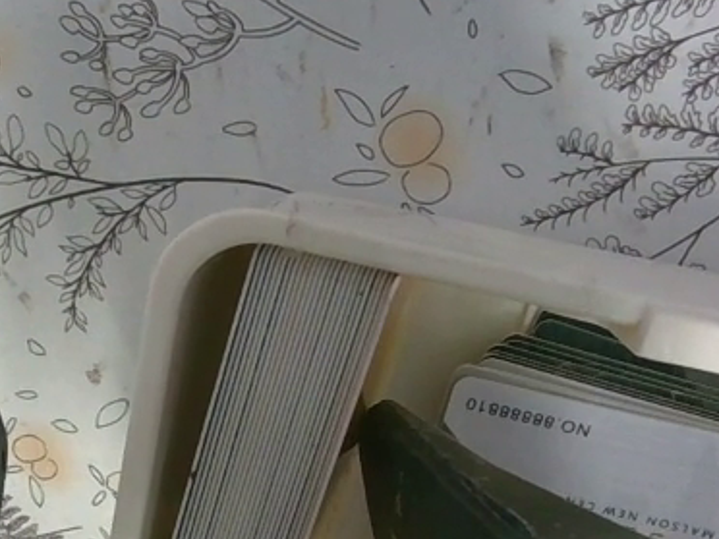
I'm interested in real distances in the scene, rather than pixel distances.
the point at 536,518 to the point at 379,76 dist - 107 millimetres
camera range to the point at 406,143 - 180 millimetres
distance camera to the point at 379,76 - 176 millimetres
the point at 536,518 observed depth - 93 millimetres
